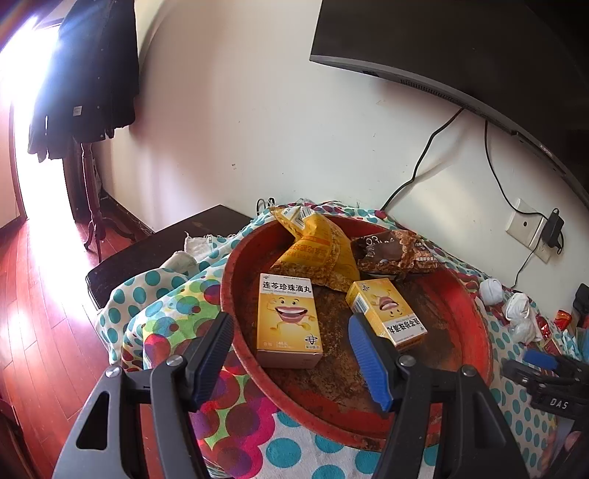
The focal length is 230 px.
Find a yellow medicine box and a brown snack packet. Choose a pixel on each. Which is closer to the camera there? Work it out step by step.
Yellow medicine box: pixel (289, 338), depth ≈ 16.4 cm
Brown snack packet: pixel (395, 251), depth ≈ 25.7 cm
Compare the depths: 16.4 < 25.7
Closer to the camera: yellow medicine box
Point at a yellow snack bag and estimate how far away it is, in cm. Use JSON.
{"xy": [320, 255], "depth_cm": 23.8}
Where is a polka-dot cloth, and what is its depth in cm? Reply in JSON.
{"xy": [246, 438], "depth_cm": 11.8}
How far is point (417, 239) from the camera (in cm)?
26.4
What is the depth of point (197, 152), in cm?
69.3
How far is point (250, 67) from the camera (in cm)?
46.1
